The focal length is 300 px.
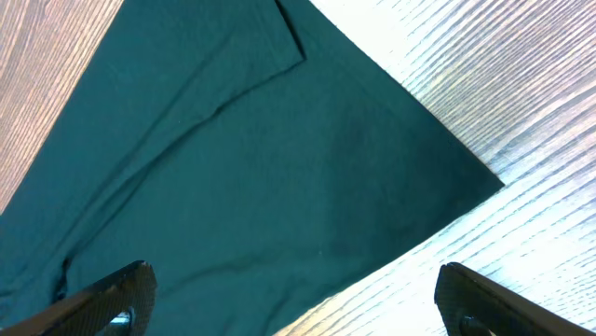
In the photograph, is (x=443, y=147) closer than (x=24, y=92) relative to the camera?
Yes

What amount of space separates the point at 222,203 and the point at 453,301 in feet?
0.794

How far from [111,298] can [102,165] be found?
30.8 centimetres

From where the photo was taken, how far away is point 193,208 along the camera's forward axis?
0.309 metres

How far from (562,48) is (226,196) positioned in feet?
0.912

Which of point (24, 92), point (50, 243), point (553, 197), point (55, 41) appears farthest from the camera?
point (50, 243)

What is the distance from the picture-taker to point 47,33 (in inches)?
12.11

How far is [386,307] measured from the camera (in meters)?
0.275

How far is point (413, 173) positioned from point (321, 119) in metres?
0.084

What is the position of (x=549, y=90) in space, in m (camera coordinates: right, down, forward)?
(0.168, -0.051, 0.198)

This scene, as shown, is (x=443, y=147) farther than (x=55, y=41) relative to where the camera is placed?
No

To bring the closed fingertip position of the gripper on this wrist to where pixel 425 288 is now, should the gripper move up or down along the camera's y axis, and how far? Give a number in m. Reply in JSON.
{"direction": "down", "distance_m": 0.070}

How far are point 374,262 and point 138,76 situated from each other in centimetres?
28.0

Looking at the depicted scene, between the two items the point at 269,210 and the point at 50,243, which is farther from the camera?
the point at 50,243

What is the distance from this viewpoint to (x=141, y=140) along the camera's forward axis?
306 millimetres

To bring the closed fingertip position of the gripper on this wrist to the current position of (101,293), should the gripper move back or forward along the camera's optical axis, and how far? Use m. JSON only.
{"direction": "back", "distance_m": 0.025}

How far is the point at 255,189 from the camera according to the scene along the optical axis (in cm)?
28.3

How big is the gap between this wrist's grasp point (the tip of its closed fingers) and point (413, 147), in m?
0.172

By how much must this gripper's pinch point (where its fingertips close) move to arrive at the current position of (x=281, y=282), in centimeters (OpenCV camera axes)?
(-1.3, 8.0, 20.6)

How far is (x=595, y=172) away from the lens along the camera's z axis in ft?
0.664

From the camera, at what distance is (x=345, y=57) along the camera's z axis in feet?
0.754

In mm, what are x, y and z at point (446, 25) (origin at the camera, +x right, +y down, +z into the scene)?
(104, -97, 206)

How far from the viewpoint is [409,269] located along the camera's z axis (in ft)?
0.849

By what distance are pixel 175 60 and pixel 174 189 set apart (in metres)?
0.126

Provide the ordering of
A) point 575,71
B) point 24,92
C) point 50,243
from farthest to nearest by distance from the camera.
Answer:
1. point 50,243
2. point 24,92
3. point 575,71

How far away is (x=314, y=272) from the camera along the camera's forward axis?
0.941ft

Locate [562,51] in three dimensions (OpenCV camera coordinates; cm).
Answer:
(17.1, -7.3, 19.1)
